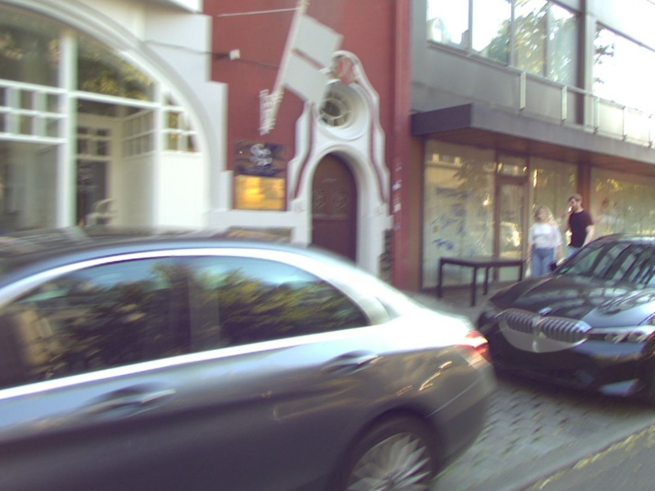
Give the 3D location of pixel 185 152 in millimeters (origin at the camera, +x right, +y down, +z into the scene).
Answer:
(-1796, -1132, 7426)

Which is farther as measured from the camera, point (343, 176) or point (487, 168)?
point (487, 168)

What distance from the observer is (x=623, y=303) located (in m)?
5.15

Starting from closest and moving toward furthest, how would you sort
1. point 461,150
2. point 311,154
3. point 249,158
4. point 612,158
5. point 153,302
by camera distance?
point 153,302
point 249,158
point 311,154
point 461,150
point 612,158

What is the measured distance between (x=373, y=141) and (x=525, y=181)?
456 cm

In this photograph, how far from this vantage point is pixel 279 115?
826 cm

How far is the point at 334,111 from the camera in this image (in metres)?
10.5

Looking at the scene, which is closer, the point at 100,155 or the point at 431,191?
the point at 100,155

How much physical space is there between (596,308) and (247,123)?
4941 millimetres

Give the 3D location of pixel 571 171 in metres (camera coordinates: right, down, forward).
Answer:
(5.70, -1.68, 13.57)

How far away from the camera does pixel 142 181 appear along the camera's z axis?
7672mm

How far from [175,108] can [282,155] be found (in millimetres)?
1641

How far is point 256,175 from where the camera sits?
804 cm

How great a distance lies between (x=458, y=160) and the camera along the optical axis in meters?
11.0

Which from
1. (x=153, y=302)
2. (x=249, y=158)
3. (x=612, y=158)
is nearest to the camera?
(x=153, y=302)

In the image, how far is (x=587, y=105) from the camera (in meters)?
13.8

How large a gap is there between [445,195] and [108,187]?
19.1 ft

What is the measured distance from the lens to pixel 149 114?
7.47 meters

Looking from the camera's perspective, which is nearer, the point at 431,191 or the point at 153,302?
the point at 153,302

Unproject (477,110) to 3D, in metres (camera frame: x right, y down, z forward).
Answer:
(2.35, -2.04, 9.06)

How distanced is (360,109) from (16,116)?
5024 millimetres

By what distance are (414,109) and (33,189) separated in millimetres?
6033

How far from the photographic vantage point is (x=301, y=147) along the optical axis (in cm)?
853
